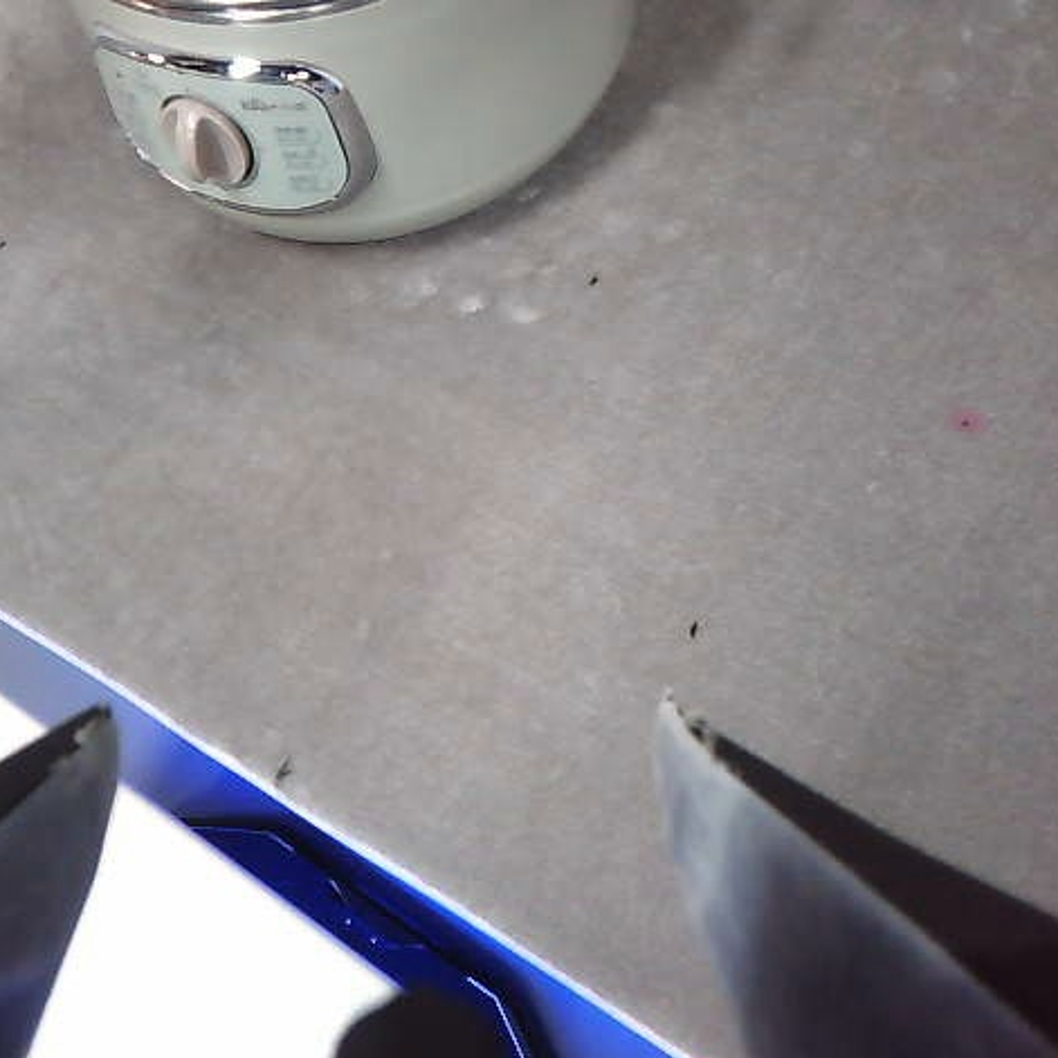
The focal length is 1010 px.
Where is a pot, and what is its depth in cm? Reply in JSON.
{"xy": [387, 115], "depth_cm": 38.9}
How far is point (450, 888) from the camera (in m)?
0.351
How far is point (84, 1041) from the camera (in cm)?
34.4
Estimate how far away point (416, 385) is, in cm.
43.6
